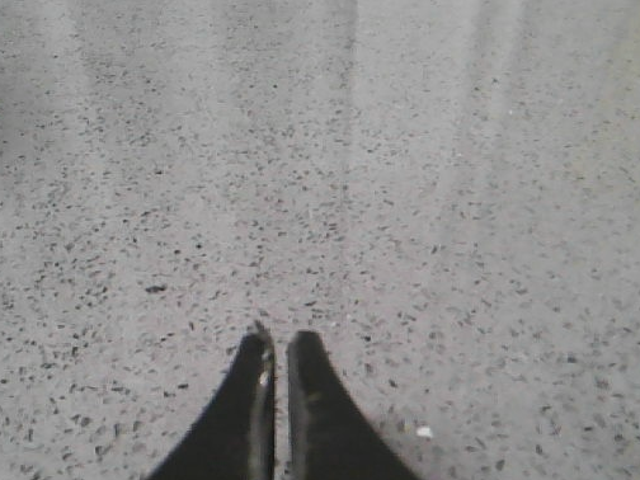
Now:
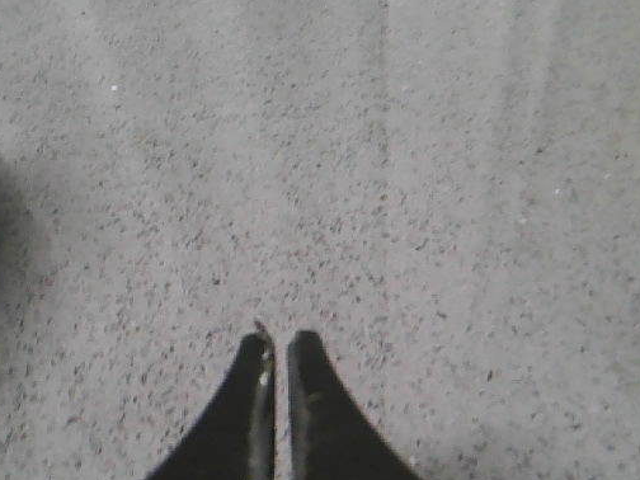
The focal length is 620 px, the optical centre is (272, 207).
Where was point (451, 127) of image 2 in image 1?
[411, 62]
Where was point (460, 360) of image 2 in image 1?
[406, 236]
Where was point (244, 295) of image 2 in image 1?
[187, 182]
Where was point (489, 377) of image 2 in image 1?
[435, 250]
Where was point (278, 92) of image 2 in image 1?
[241, 31]
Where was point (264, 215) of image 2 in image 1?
[216, 121]
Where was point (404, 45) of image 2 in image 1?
[369, 1]
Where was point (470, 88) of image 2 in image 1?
[431, 34]
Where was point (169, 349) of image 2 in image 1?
[101, 223]
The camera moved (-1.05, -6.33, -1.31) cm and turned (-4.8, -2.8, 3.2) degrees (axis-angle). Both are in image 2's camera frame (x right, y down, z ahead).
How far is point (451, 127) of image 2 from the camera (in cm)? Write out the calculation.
Match in image 1: (411, 62)
Lens distortion: small
With the camera's turn undone = (411, 62) rotated by (4.8, 2.8, -3.2) degrees = (437, -5)
Parallax in y = -5 - 127 = -132 px
Pixels from centre = -5 - 207 = -212 px
Depth = (focal length · move down - pixels from centre · move ahead) / parallax = (620 · (-6.33) - (-212) · (-1.31)) / (-132) = (-3924.6 - 277.72) / (-132) = -4202.32 / (-132) = 31.8 cm
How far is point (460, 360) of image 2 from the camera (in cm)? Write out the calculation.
Match in image 1: (406, 236)
Lens distortion: small
With the camera's turn undone = (406, 236) rotated by (4.8, 2.8, -3.2) degrees = (438, 176)
Parallax in y = 176 - 360 = -184 px
Pixels from centre = 176 - 207 = -31 px
Depth = (focal length · move down - pixels from centre · move ahead) / parallax = (620 · (-6.33) - (-31) · (-1.31)) / (-184) = (-3924.6 - 40.61) / (-184) = -3965.21 / (-184) = 21.6 cm
